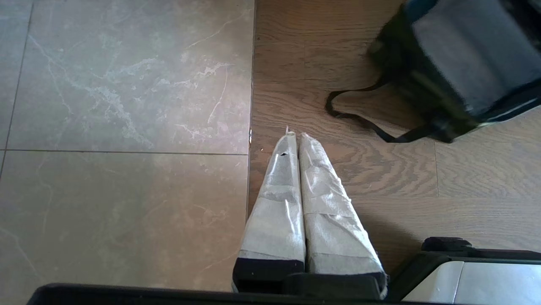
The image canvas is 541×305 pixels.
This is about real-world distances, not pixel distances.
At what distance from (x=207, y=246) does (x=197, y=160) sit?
0.656 ft

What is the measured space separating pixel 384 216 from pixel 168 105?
1.916ft

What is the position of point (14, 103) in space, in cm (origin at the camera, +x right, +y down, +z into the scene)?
(-65.9, -13.5, 72.0)

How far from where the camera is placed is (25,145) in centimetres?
69.8

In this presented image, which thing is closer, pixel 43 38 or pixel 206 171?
pixel 206 171

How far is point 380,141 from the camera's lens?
0.652 metres

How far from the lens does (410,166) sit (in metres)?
0.638

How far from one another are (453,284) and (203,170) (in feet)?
1.716

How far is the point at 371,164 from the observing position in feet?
2.111

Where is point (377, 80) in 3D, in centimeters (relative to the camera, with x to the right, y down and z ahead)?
(27.4, -18.5, 67.9)

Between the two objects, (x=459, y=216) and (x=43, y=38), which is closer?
(x=459, y=216)

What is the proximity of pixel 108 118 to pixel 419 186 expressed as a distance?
0.773 m

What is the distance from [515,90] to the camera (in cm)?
52.6

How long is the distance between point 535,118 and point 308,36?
0.577 metres

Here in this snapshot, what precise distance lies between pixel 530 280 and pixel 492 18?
0.466 meters

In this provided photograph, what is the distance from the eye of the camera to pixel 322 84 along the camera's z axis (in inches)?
26.96

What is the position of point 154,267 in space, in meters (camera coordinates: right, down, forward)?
(-0.253, 0.254, 0.615)

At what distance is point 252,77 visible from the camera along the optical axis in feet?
2.287

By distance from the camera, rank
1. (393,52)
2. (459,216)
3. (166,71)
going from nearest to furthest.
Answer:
(393,52), (459,216), (166,71)

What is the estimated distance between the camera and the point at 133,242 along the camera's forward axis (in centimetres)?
63.2

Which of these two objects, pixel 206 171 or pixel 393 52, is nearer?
pixel 393 52

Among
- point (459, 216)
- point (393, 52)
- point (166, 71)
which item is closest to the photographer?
point (393, 52)

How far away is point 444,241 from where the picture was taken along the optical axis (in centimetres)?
52.9
